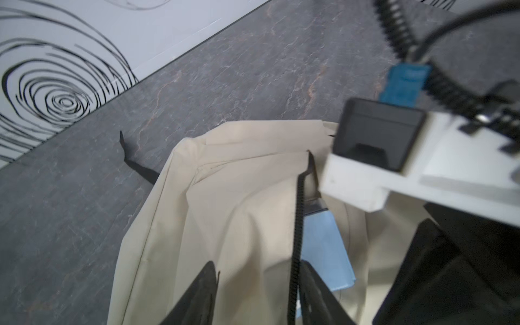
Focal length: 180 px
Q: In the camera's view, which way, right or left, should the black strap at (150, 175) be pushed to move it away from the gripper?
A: Left
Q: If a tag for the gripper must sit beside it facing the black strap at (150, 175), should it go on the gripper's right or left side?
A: Left
